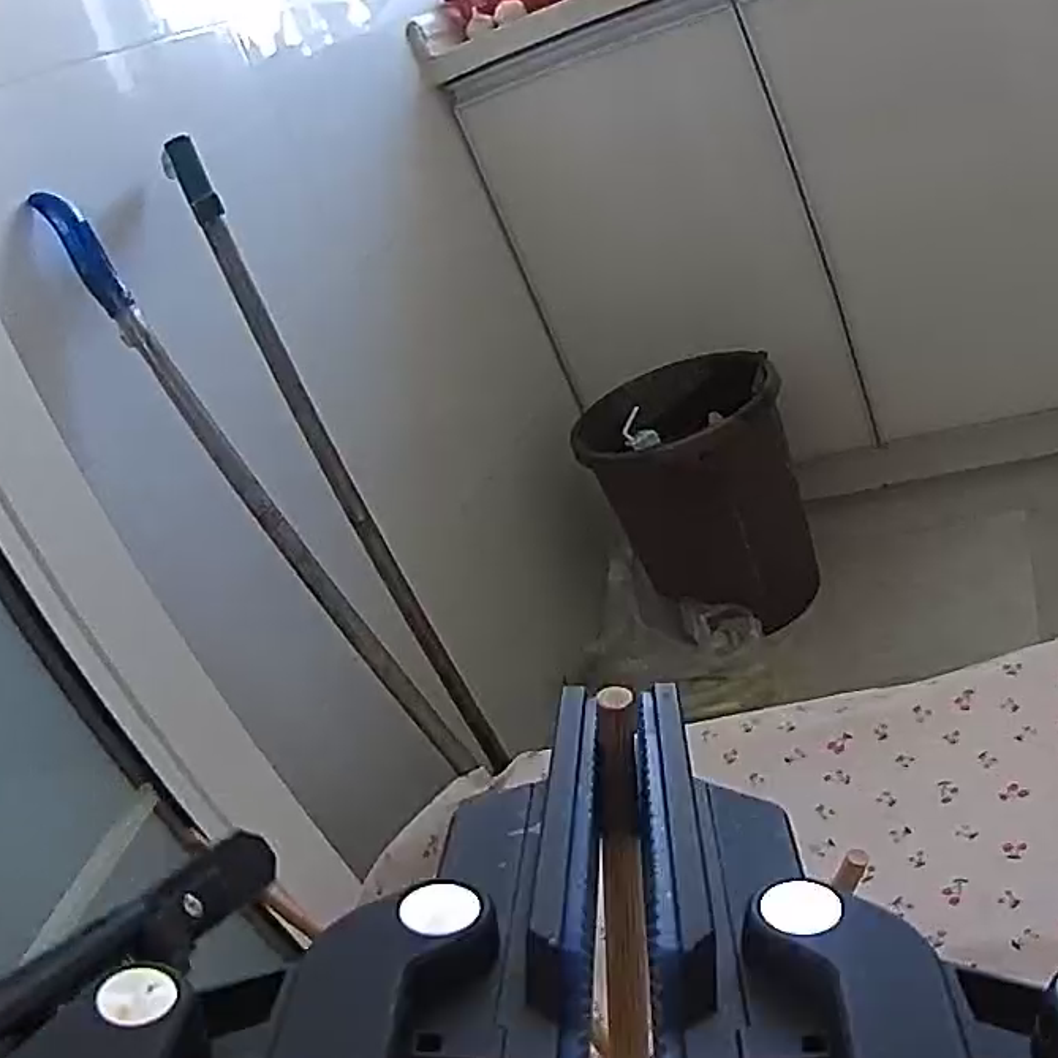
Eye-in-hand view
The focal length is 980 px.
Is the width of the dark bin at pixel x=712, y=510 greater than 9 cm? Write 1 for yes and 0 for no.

1

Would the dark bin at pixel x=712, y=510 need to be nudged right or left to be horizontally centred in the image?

Left

